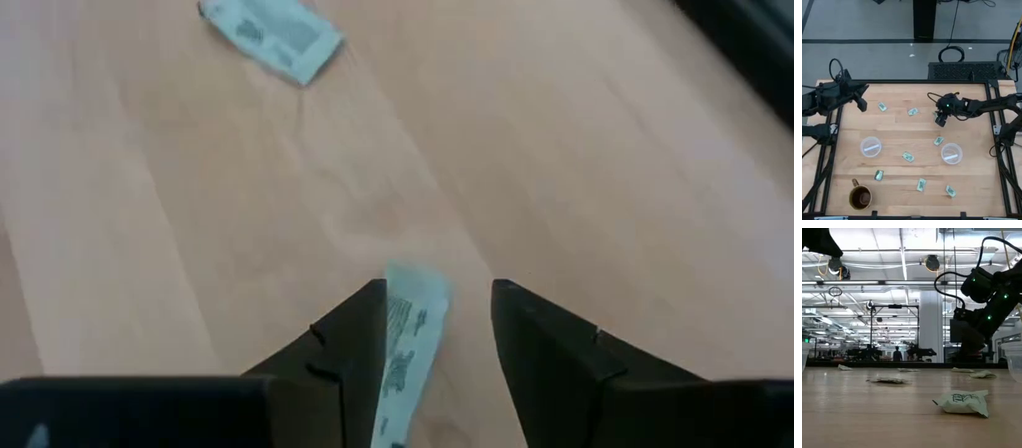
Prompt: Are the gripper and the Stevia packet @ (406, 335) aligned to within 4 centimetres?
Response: Yes.

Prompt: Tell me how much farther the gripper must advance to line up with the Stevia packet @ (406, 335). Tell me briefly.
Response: The axial distance from the jaws to the Stevia packet @ (406, 335) is 1.6 centimetres.

